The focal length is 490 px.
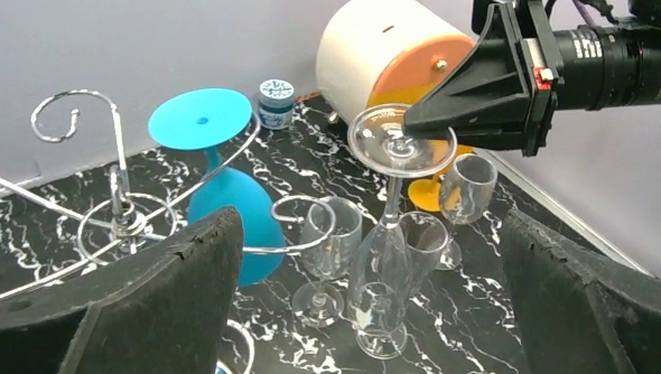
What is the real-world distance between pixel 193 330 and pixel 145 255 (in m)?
0.022

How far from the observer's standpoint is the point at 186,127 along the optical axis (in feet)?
1.193

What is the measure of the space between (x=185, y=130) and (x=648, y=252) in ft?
2.592

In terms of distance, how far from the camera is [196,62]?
0.797 meters

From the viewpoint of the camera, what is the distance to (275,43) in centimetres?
86.8

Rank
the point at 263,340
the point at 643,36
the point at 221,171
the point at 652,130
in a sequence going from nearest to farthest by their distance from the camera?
1. the point at 643,36
2. the point at 221,171
3. the point at 263,340
4. the point at 652,130

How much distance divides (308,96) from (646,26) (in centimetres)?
73.7

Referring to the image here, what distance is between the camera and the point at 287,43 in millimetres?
884

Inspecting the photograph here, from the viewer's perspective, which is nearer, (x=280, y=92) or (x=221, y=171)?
(x=221, y=171)

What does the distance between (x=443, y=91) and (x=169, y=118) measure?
0.202 meters

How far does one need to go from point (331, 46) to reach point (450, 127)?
0.522 meters

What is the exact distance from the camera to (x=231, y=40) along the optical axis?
0.812 m

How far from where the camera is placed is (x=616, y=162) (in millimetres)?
772

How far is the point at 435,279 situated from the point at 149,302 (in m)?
0.648

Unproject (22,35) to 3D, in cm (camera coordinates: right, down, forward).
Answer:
(-37.8, -18.8, 62.2)

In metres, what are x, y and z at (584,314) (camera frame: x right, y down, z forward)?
(0.047, 0.024, 0.086)

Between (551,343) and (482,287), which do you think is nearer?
(551,343)

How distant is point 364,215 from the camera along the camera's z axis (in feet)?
2.544

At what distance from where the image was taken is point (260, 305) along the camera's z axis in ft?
2.115

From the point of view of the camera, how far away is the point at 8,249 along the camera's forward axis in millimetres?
662

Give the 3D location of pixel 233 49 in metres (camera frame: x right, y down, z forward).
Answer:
(-0.161, -0.232, 0.824)

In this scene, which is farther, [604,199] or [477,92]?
[604,199]

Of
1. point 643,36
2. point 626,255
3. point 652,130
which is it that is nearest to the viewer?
point 643,36
